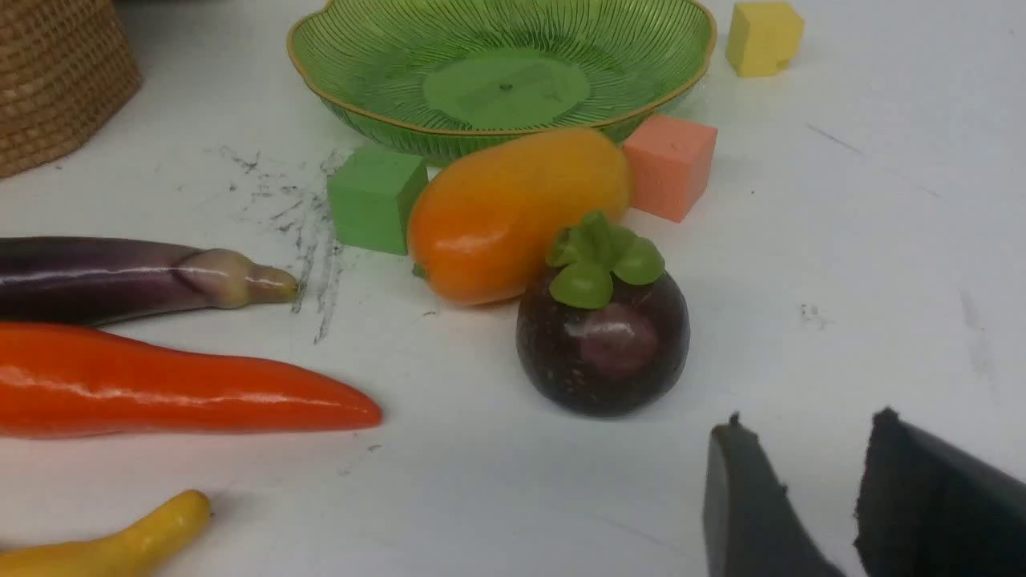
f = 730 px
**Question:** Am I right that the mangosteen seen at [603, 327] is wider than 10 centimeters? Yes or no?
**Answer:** No.

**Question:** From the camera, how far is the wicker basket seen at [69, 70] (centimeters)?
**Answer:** Around 40.5 centimeters.

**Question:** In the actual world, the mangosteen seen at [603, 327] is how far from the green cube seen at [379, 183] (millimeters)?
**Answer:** Around 142 millimeters.

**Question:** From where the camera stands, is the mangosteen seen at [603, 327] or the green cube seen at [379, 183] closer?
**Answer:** The mangosteen.

